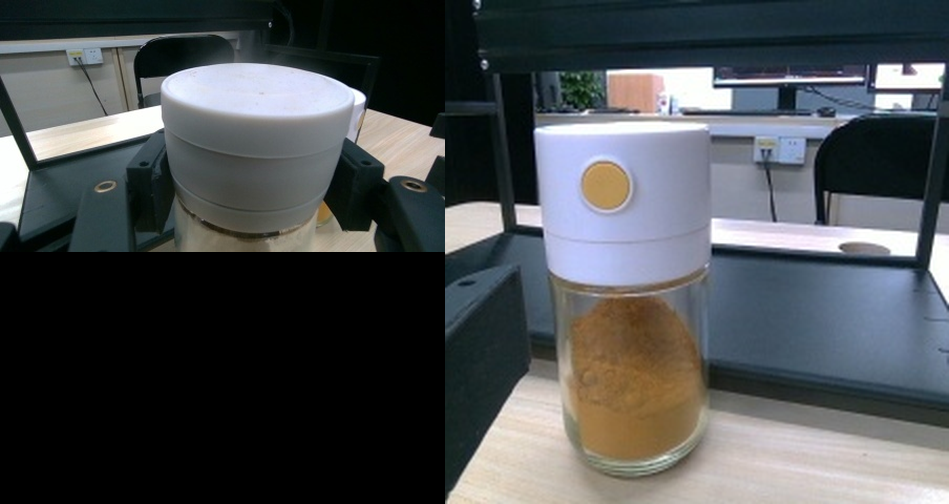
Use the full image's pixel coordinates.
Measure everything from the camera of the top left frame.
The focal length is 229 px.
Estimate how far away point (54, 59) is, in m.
1.225
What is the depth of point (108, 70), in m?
1.401
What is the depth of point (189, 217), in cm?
7.4
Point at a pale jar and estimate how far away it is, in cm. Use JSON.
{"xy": [252, 157], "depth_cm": 5.6}
